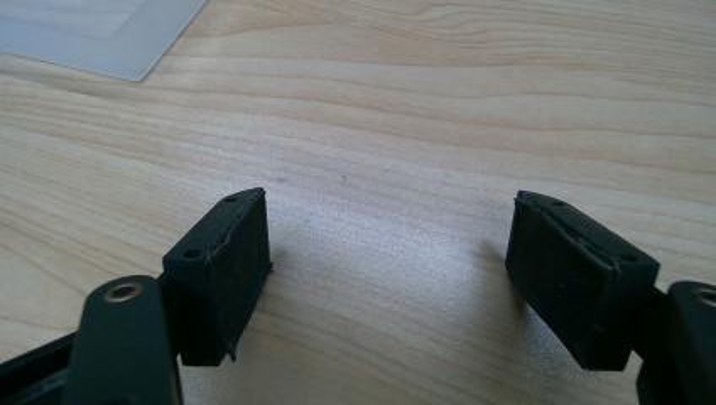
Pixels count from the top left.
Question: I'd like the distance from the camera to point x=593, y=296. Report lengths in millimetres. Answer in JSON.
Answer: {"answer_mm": 64}

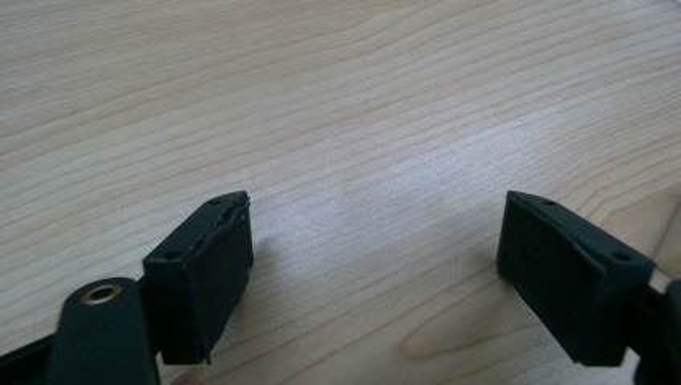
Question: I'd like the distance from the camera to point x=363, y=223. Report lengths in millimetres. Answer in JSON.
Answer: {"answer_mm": 111}

